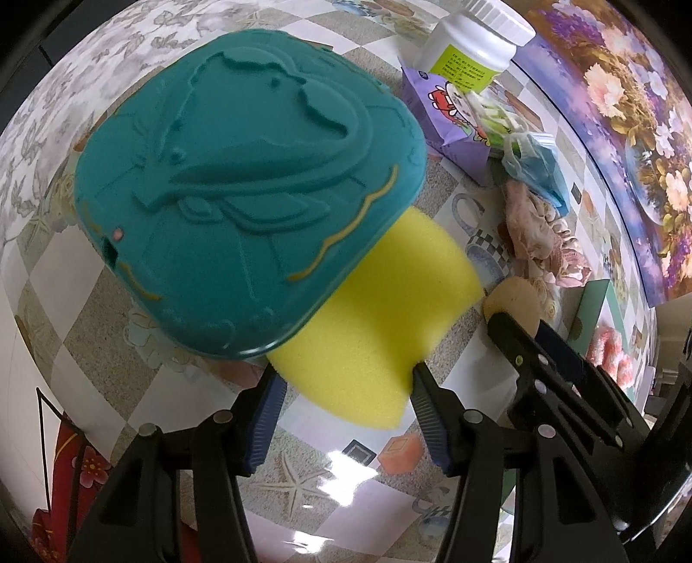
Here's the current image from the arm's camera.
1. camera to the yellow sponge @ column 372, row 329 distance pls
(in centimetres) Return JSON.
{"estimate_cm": 10.5}
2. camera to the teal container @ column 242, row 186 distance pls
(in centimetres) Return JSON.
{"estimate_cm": 4.3}
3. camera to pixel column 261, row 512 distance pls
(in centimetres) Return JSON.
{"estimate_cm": 11.8}
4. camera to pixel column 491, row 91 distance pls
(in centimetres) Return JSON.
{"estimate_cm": 17.7}
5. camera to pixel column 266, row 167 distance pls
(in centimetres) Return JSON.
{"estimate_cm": 4.3}
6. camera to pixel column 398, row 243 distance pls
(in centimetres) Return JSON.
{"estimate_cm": 11.0}
